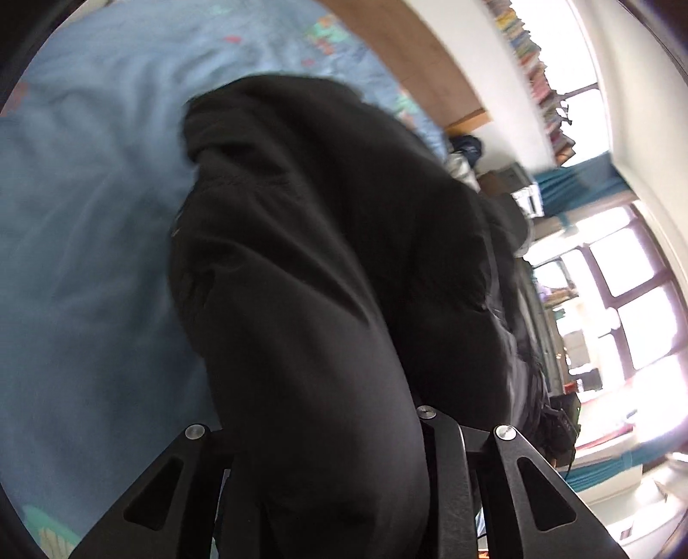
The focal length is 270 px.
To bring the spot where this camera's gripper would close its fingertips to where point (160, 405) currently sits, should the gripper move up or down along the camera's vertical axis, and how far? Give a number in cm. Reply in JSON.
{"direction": "down", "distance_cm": 4.0}

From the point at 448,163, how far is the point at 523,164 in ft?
2.797

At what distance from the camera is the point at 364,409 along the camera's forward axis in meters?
0.069

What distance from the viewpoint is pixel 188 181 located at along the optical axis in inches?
7.87

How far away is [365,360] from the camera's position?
77mm

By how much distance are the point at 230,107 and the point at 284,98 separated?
27 mm

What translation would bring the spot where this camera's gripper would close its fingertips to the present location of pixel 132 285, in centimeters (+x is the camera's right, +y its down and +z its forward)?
(-15.1, -3.9, 0.8)

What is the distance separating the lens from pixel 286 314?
7.2 cm

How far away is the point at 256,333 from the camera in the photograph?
70 millimetres

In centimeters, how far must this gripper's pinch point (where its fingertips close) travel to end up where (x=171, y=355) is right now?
12.3

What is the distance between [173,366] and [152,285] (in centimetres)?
5.7

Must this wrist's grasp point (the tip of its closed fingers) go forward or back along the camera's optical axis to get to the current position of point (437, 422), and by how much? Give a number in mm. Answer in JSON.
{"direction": "back", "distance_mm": 47}

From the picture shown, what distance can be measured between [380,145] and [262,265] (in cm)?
7.8

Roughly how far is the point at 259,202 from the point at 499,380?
13.1 centimetres

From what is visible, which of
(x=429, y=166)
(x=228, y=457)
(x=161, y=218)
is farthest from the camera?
(x=161, y=218)

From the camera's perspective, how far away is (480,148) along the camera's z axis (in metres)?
1.466

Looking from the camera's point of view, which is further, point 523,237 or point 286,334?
point 523,237

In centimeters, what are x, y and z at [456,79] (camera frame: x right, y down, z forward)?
(64.3, -127.9, 110.3)

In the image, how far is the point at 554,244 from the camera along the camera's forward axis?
5.737 feet

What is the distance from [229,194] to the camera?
0.261 ft

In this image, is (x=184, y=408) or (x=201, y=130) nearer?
(x=201, y=130)

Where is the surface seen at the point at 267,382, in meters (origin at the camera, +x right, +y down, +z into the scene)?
(-0.022, 0.025, 0.067)

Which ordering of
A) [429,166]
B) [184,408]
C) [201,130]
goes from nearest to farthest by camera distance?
1. [201,130]
2. [429,166]
3. [184,408]

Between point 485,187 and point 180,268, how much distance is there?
209.5 cm

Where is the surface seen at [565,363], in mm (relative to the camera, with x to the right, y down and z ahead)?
(1551, 511, 1377)

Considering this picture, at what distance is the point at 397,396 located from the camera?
0.254 feet
